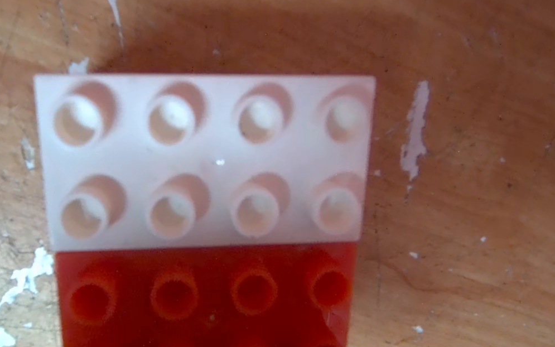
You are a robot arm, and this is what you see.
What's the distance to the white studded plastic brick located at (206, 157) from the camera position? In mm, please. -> 74 millimeters
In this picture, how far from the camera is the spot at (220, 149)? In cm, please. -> 7.5 centimeters
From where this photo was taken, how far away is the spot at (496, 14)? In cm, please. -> 12.5 centimeters
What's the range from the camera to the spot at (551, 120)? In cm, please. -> 13.8 centimeters
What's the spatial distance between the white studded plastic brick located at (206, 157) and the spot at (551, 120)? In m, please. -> 0.119 meters
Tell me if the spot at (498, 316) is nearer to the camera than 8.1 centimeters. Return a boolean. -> false
